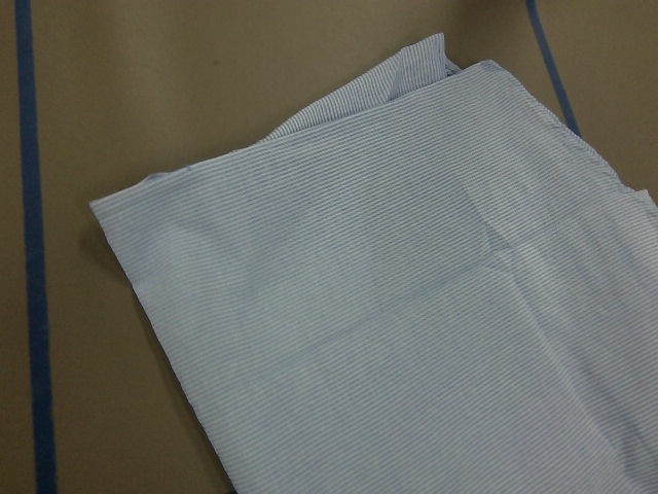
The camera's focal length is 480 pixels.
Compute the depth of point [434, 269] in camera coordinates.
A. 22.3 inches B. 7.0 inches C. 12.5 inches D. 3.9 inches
C
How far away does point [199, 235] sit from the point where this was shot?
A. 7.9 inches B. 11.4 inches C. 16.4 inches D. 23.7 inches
B
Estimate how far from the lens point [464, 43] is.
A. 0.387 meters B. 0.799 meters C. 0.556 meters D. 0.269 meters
A
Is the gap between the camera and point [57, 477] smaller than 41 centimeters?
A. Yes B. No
A
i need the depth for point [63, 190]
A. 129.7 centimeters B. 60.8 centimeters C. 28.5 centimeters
C
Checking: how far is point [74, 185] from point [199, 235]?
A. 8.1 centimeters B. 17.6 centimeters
A
